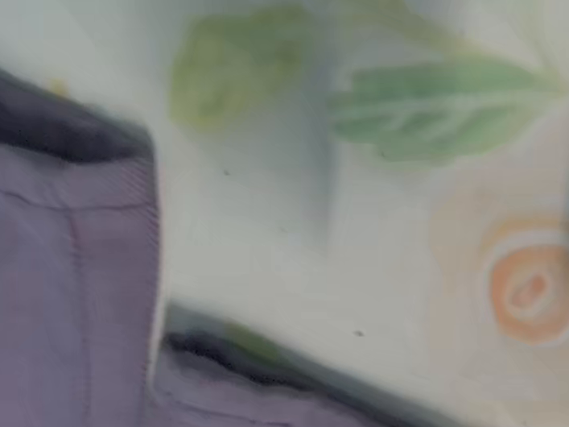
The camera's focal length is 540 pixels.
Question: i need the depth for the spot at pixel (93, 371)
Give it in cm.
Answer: roughly 18.9 cm

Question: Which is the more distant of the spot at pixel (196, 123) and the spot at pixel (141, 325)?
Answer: the spot at pixel (141, 325)

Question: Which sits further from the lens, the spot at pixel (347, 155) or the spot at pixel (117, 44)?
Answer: the spot at pixel (117, 44)

